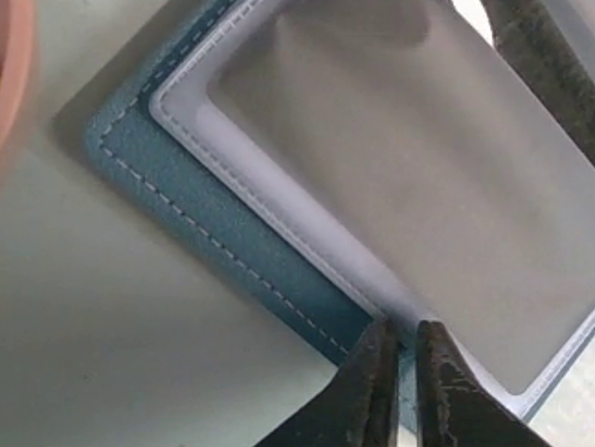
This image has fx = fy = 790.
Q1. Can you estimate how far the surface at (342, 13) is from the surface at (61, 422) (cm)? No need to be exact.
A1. 9 cm

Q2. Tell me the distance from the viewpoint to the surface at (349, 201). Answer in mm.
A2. 141 mm

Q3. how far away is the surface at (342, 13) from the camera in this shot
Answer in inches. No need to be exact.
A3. 5 in

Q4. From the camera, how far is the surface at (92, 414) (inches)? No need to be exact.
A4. 6 in

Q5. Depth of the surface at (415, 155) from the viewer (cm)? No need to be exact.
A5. 14 cm

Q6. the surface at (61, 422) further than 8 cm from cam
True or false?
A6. true

